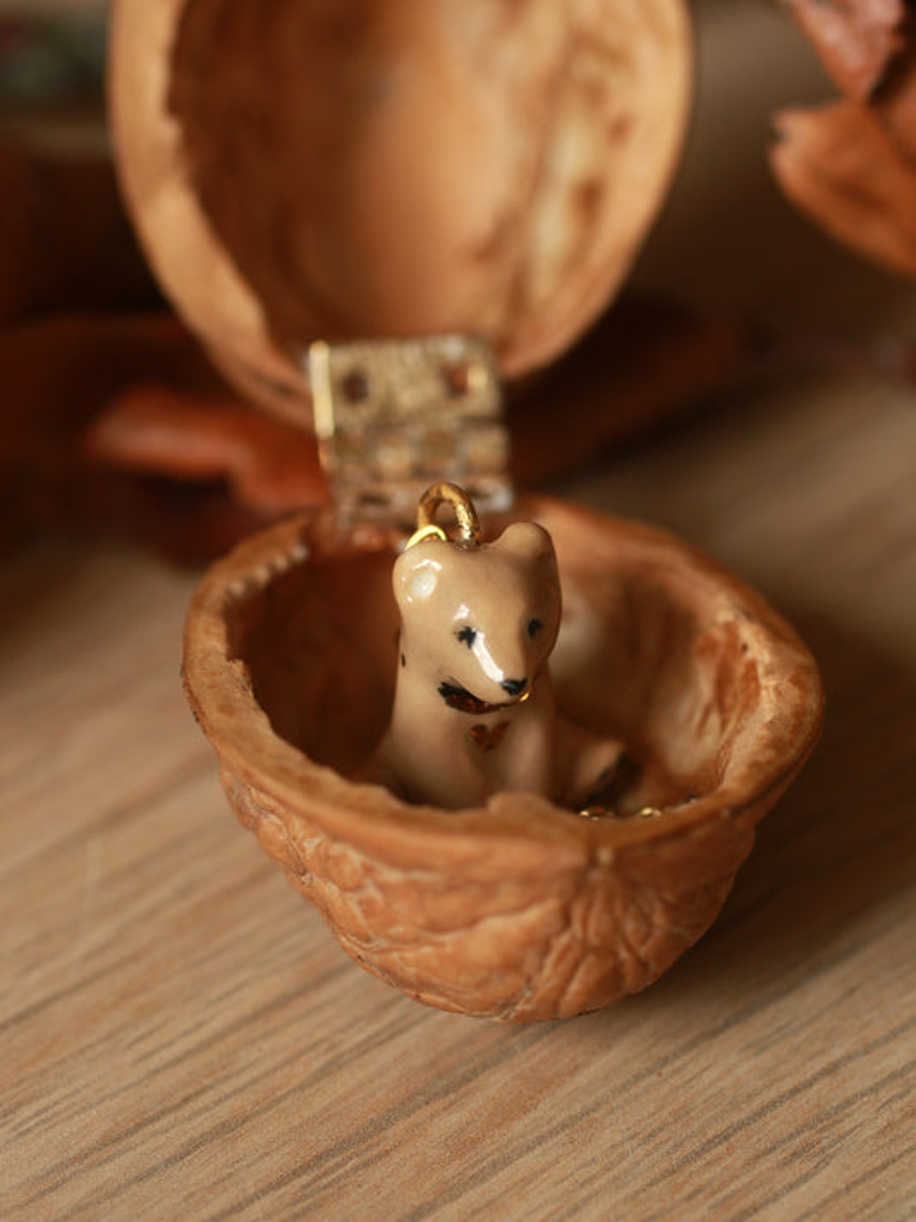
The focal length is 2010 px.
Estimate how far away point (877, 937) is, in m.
0.117
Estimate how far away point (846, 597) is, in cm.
14.6
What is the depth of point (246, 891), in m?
0.124
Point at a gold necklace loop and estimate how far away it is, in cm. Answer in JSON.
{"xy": [459, 511], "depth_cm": 11.4}
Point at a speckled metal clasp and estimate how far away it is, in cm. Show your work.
Pixel: (408, 423)
Opposite edges: (313, 404), (507, 442)
Span in pixels = √((507 − 313)² + (442 − 404)²) = 198 px
Physical span ≈ 1.3 cm
Depth = focal length × physical span ÷ span in pixels = 2010 × 1.3 ÷ 198 = 13.2 cm
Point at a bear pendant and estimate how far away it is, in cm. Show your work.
Pixel: (482, 669)
Opposite edges: (458, 487), (492, 793)
Span in pixels = √((492 − 458)² + (793 − 487)²) = 308 px
Physical span ≈ 1.7 cm
Depth = focal length × physical span ÷ span in pixels = 2010 × 1.7 ÷ 308 = 11.1 cm
